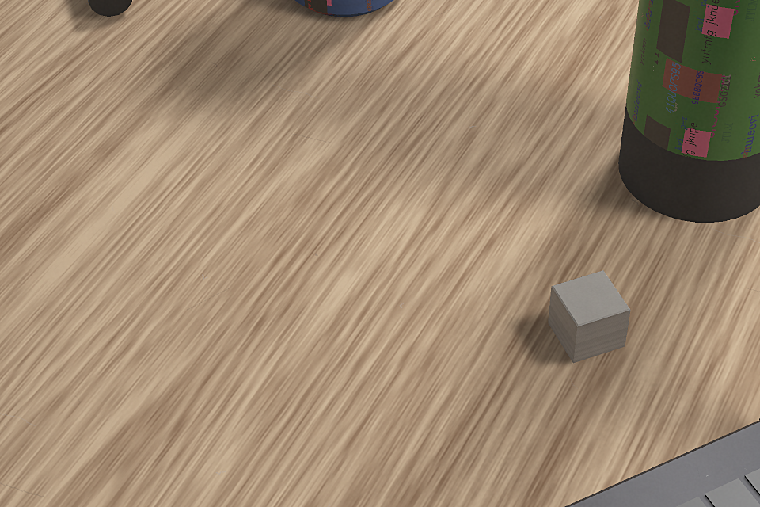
Please estimate how far the cube at pixel (588,316) lies from the spot at (66,132). roughly 296 mm
Which one is deeper in the image, the spot at (620,102) or the cube at pixel (588,316)? It's the spot at (620,102).
Under 400 mm from the camera, the spot at (442,126)? Reply YES or NO. NO
Between the spot at (541,240) and the spot at (442,126), what's the distance? 95 mm or so.
How far off is the spot at (551,295) from whoever took this picture? Somewhere near 626 mm.
i need the depth for the spot at (157,74) That's 770 mm.
What depth would a depth sensor at the camera report for the spot at (541,240)? 676 mm from the camera.
how far is it the spot at (551,295) to the spot at (216,227) About 169 mm.
